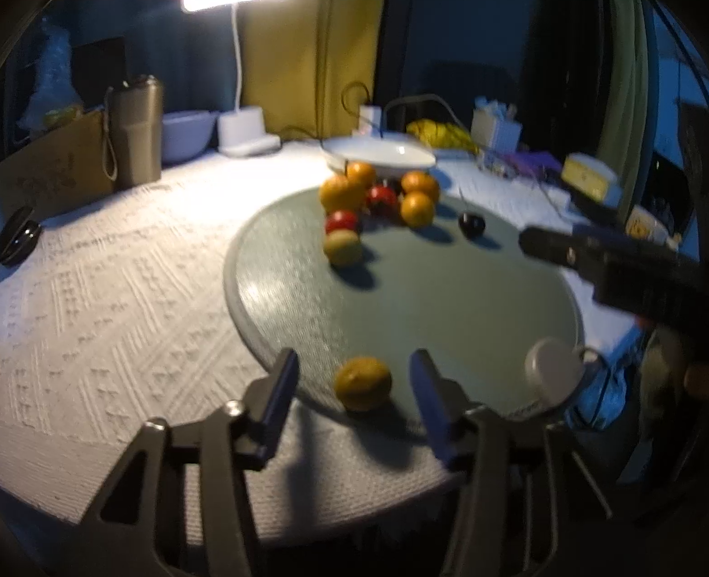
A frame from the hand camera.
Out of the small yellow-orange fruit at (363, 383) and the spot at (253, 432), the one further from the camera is the small yellow-orange fruit at (363, 383).
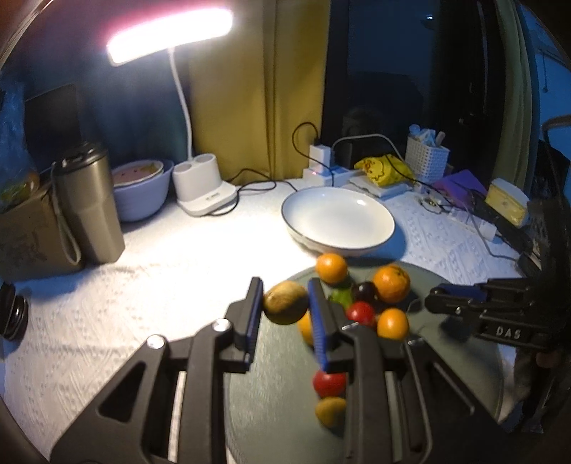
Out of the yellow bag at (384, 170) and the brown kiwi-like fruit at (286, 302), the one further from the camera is the yellow bag.
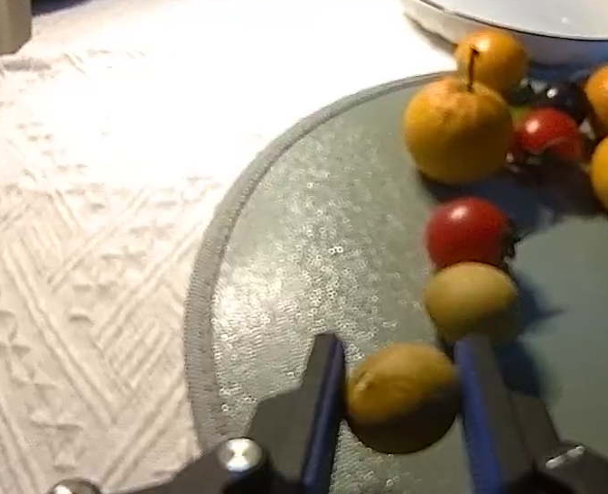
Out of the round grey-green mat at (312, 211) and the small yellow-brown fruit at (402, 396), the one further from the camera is the round grey-green mat.
